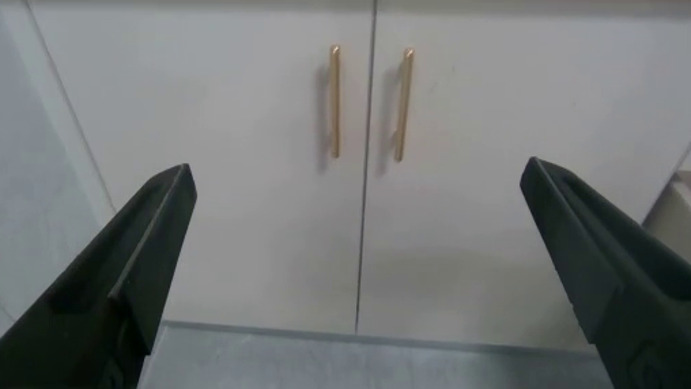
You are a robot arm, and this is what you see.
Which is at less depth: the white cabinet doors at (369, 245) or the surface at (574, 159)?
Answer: surface at (574, 159)
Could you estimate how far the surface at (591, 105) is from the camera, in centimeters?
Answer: 54.6
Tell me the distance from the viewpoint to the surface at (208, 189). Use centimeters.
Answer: 68.1
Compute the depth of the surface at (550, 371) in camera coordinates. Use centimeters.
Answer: 100.3
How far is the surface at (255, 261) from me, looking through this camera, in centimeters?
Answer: 79.4
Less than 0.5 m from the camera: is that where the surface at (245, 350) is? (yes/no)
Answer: no
